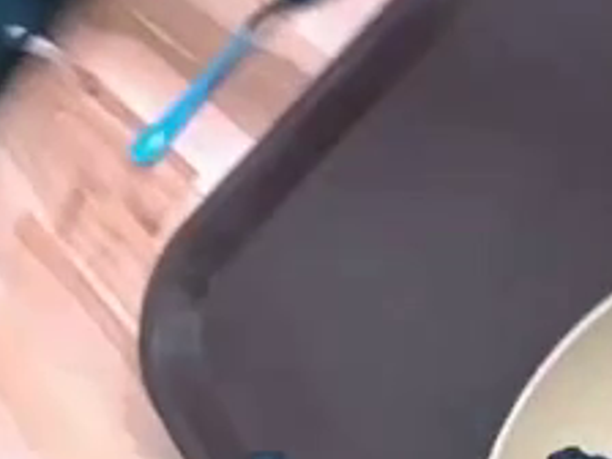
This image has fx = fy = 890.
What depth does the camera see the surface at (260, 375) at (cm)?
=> 41.7 centimetres
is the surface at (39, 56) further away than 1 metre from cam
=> no
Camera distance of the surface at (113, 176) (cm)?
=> 51.7 centimetres
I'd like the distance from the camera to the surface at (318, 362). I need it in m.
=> 0.402 metres
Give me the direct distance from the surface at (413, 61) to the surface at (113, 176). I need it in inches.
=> 7.5 inches
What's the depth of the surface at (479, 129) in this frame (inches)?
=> 15.5 inches
